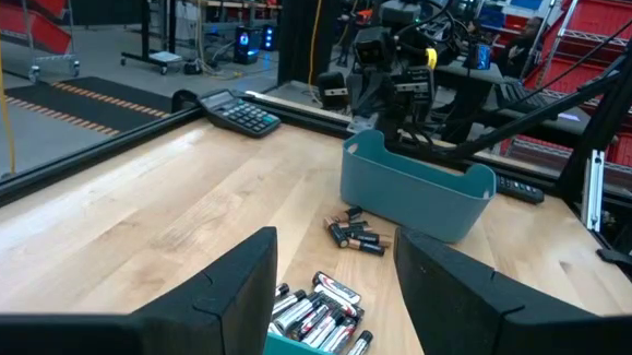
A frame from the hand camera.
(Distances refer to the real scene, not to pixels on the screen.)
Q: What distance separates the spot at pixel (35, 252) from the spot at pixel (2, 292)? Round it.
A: around 2 in
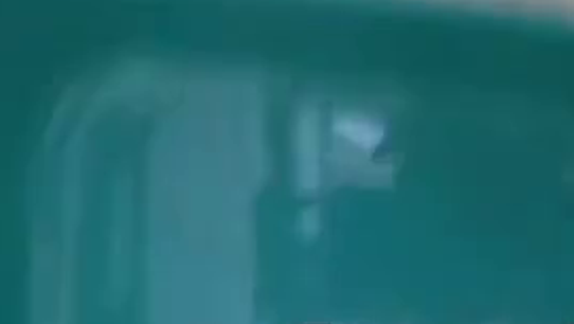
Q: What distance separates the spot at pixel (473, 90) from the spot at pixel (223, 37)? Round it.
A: around 2 in
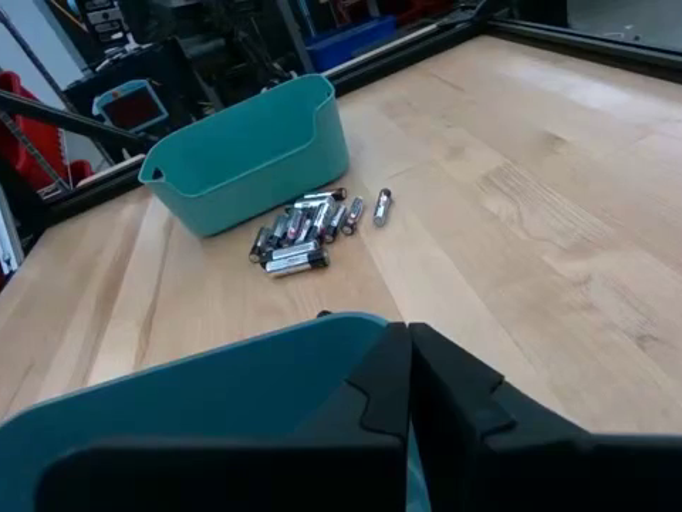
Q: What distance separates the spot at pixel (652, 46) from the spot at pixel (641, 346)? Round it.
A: around 13 in
